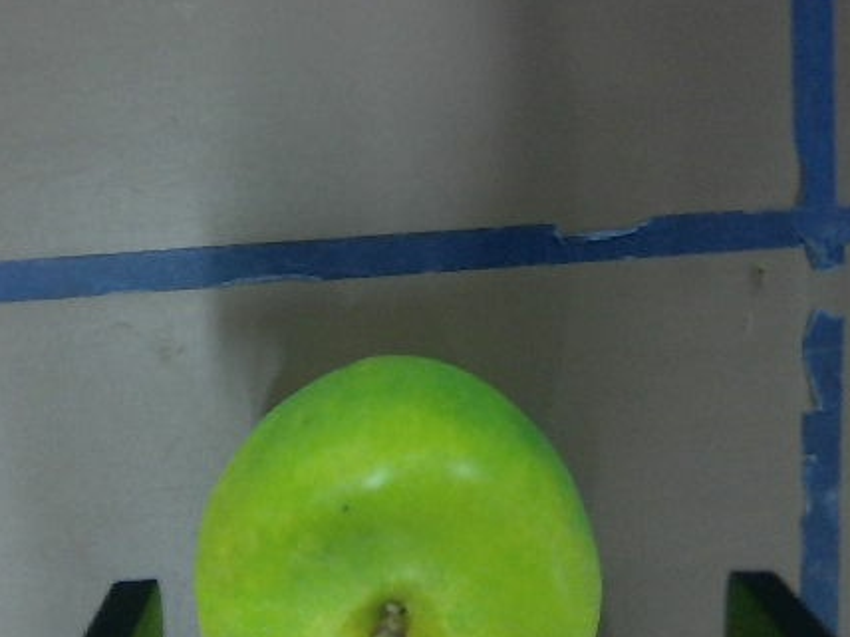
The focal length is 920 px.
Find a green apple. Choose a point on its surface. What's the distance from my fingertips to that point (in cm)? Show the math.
Where the fingertips would meet: at (438, 595), depth ≈ 16.0 cm
Green apple: at (398, 574), depth ≈ 15.5 cm
Forward = object depth - fingertip depth = 15.5 - 16.0 = -0.5 cm
Right of the fingertips ≈ -0.7 cm
Down from the fingertips ≈ -0.5 cm
Straight-line distance = √(forward² + right² + down²) = √((-0.5)² + (-0.7)² + (-0.5)²) = 1.0 cm
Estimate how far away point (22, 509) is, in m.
0.220
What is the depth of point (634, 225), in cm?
20.9
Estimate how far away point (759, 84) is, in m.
0.204
